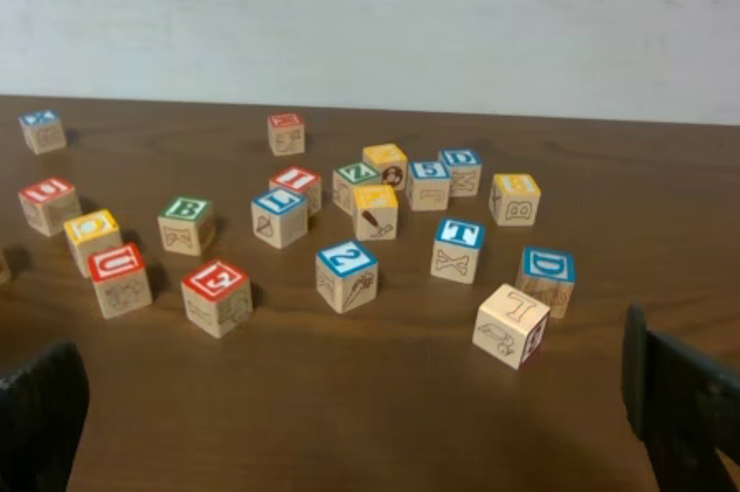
> Looking at the picture, what's the actual width of the blue-lettered cube near (347,266), in centimetres?
4.1
> Tell me if the red-lettered cube near (215,286) would slide into a 11 centimeters opening without touching the sides. True or false?
true
> Jaw opening for the yellow-topped cube near (374,197), in centimetres?
3.2
> Camera-to-yellow-topped cube near (374,197) range, in centimetres?
39.9
